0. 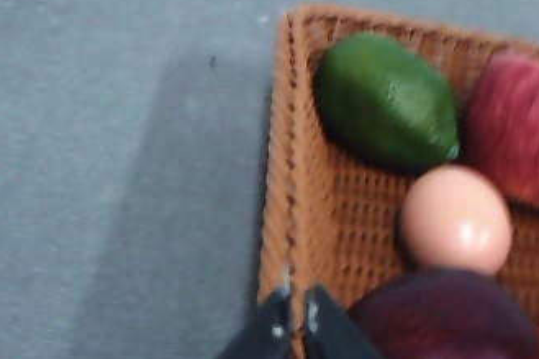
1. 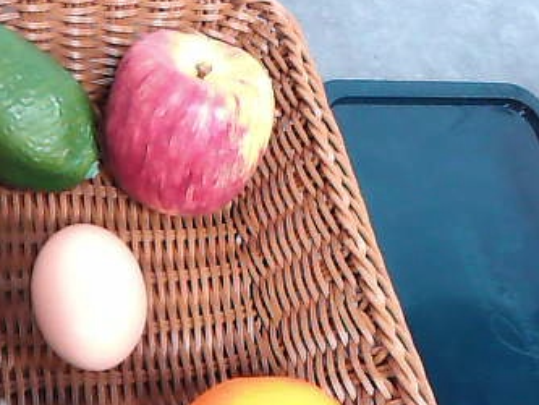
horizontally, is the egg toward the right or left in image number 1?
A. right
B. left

B.

